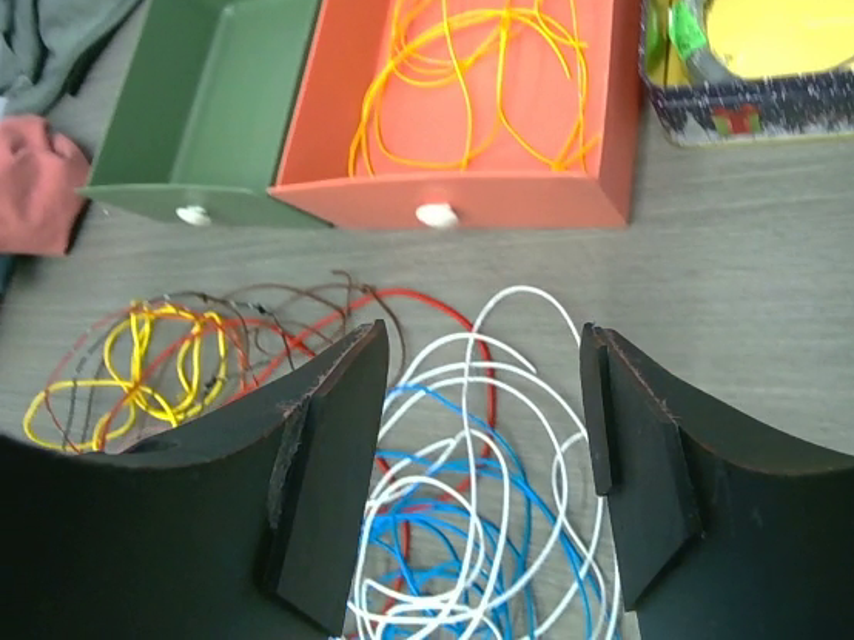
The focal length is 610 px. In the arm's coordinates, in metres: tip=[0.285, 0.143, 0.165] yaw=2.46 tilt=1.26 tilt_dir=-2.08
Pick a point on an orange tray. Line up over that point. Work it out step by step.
Orange tray: at (504, 188)
Going straight down, the gripper lands at: (639, 406)
Error right in the picture ≈ -0.040 m
Error up in the picture ≈ 0.092 m
Picture right, in the arm's axes = (cos(yaw), sin(yaw)) = (cos(2.46), sin(2.46)) = (-0.777, 0.630)
Picture up, in the arm's axes = (-sin(yaw), cos(yaw)) = (-0.630, -0.777)
Move = error right · picture right + error up · picture up = -0.040 · (-0.777, 0.630) + 0.092 · (-0.630, -0.777) = (-0.027, -0.097) m
Goal = tip + move = (0.285, 0.143) + (-0.027, -0.097) = (0.258, 0.046) m
Distance to move = √((-0.027)² + (-0.097)²) = 0.101 m
Lined up already (within 0.02 m)? 0.101 ≥ 0.02, so no
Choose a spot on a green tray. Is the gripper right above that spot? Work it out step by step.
Green tray: at (190, 153)
Going straight down, the gripper lands at: (639, 406)
Error right in the picture ≈ -0.338 m
Error up in the picture ≈ 0.209 m
Picture right, in the arm's axes = (cos(yaw), sin(yaw)) = (cos(2.46), sin(2.46)) = (-0.777, 0.630)
Picture up, in the arm's axes = (-sin(yaw), cos(yaw)) = (-0.630, -0.777)
Move = error right · picture right + error up · picture up = -0.338 · (-0.777, 0.630) + 0.209 · (-0.630, -0.777) = (0.131, -0.375) m
Goal = tip + move = (0.285, 0.143) + (0.131, -0.375) = (0.416, -0.232) m
Distance to move = √(0.131² + (-0.375)²) = 0.397 m
Lined up (within 0.02 m)? 0.397 ≥ 0.02, so no
